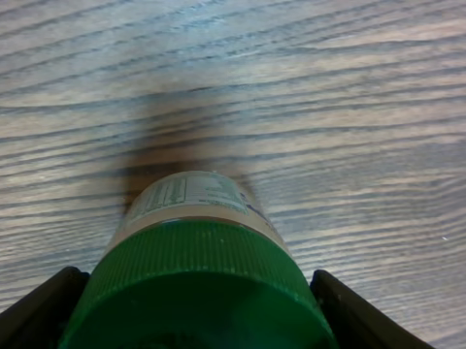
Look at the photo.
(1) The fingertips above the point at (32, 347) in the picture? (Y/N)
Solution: Y
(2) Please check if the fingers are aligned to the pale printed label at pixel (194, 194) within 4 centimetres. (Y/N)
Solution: Y
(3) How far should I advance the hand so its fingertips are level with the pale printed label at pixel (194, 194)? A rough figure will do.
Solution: 2 centimetres
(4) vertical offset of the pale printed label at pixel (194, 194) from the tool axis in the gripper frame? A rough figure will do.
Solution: up by 2 centimetres
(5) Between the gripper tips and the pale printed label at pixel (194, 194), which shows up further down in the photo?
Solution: the gripper tips
